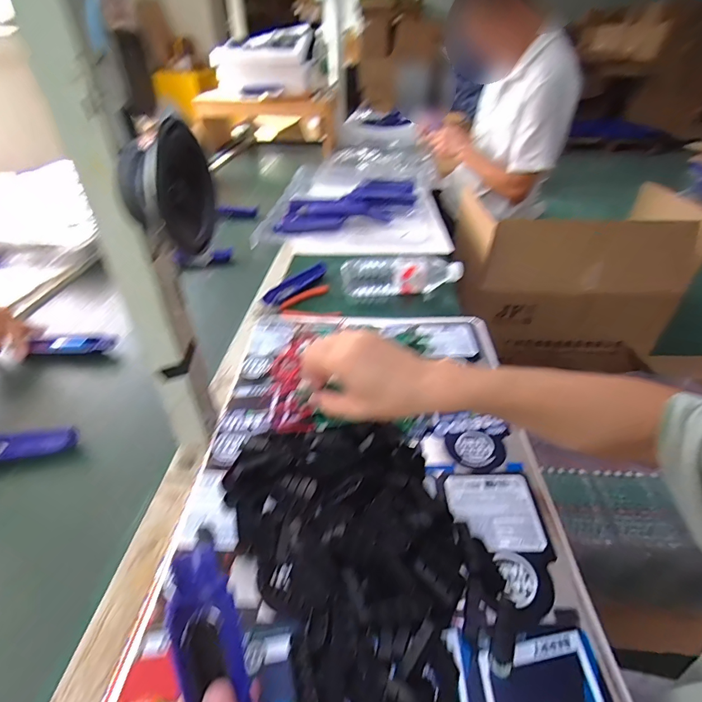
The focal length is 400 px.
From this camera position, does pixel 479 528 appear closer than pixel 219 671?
No

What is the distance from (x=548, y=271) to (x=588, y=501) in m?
0.639

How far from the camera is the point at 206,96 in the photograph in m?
1.611

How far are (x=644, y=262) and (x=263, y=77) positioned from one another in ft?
5.221

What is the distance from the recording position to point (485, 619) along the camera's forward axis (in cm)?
33.4

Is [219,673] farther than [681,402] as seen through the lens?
No

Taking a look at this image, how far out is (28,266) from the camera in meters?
0.854

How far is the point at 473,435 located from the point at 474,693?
0.246m

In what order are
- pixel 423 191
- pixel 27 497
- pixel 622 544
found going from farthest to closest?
1. pixel 423 191
2. pixel 622 544
3. pixel 27 497

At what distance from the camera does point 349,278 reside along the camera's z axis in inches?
29.39

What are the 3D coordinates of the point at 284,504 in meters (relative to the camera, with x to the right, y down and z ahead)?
(-0.067, 0.155, 0.403)

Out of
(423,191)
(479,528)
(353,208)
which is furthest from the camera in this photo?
(423,191)

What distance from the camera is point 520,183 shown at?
1286 mm

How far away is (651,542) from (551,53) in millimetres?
1187

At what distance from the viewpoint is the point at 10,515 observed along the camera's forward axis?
1.435 ft

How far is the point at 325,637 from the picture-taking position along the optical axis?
0.990 ft

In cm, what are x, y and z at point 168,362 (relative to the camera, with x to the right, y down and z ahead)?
(-18.3, 1.2, 40.2)

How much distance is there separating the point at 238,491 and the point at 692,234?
4.078 ft

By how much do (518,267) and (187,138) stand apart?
0.970 m

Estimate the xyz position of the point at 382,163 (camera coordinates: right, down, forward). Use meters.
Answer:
(0.119, -0.722, 1.539)

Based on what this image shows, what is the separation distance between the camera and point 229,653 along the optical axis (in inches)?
9.57

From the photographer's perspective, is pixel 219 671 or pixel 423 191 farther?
pixel 423 191

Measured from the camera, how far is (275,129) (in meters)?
2.543
